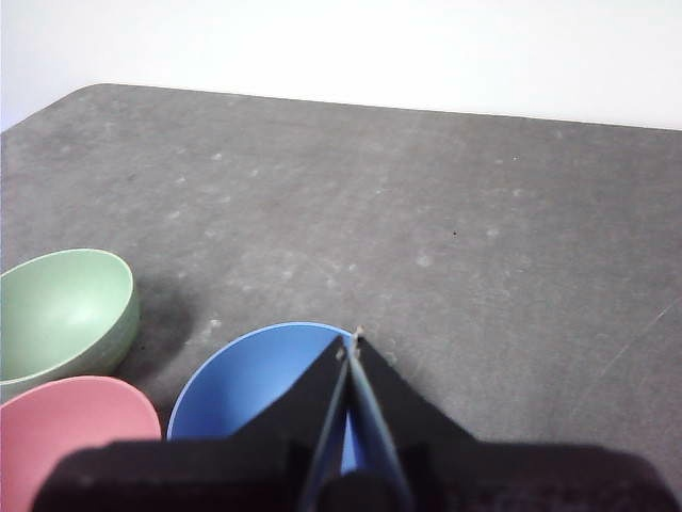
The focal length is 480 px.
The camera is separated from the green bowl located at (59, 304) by 470mm.
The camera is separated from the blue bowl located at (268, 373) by 375mm.
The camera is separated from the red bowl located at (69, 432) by 356mm.
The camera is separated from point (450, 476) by 53mm.
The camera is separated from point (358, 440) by 110mm.
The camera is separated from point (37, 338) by 461mm.
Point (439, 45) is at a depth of 696mm.
